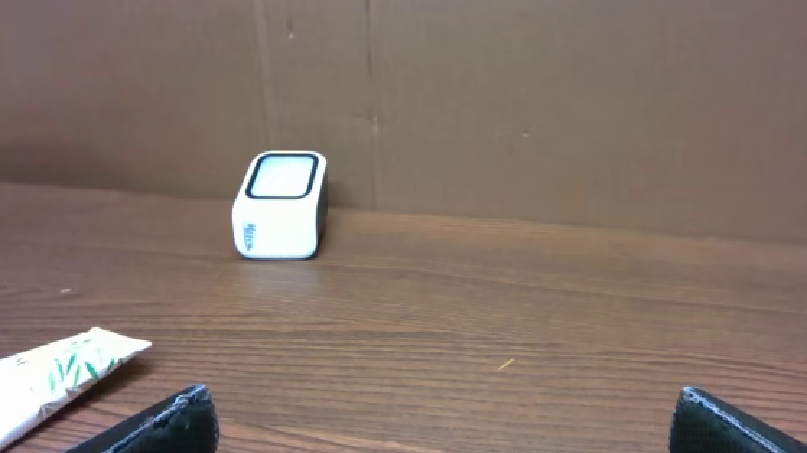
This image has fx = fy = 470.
With respect to the gripper tips, the lateral displacement of the green packet is 0.266 m left.
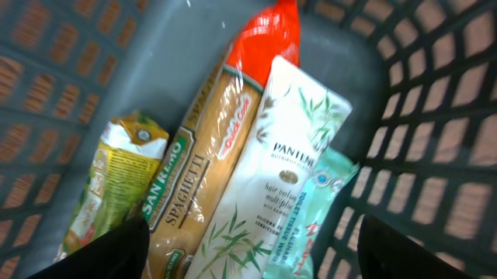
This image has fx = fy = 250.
With respect to the gripper tips, the lateral displacement of the red-ended packet at (189, 184) is 0.042 m left.
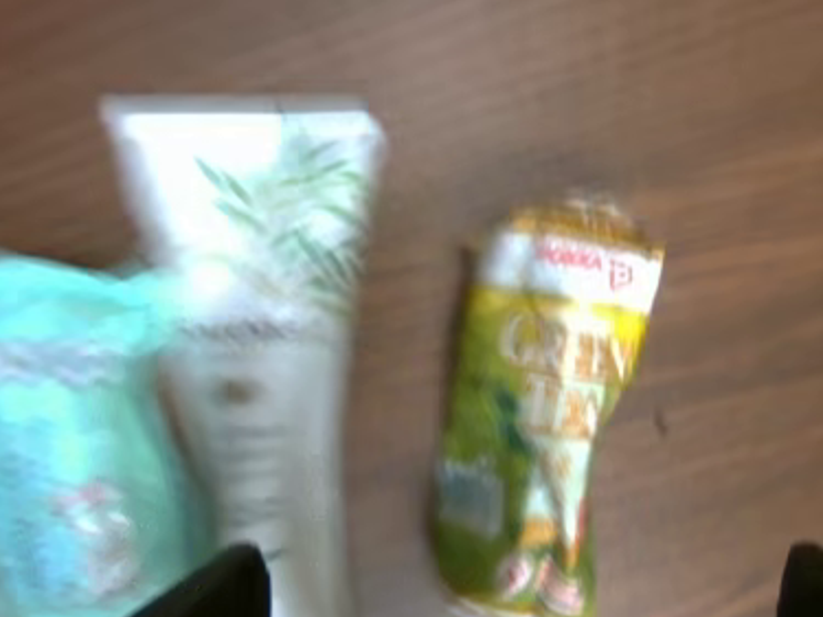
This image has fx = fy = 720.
With respect to the gripper tips, the lateral displacement of the tube at (249, 167) is 0.078 m left.
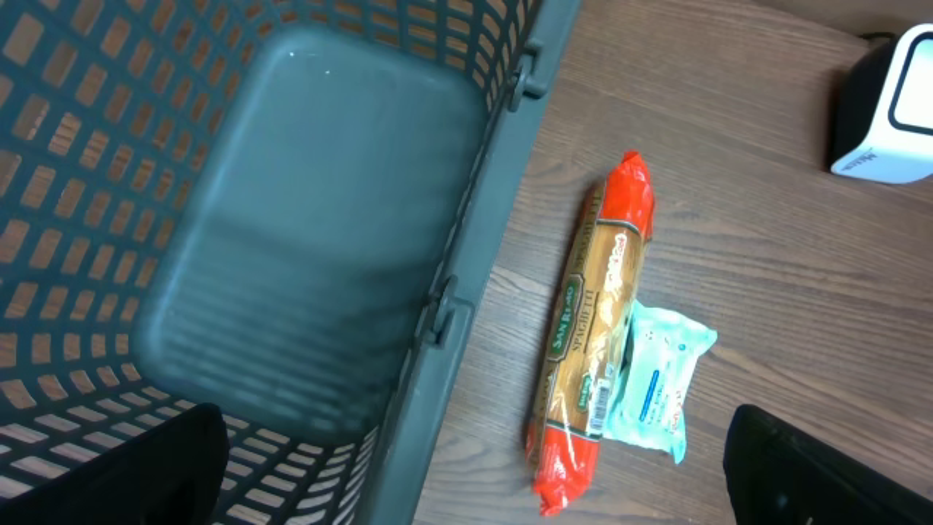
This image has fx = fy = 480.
With respect to the gripper tips, the lateral displacement of the barcode is 0.112 m right.
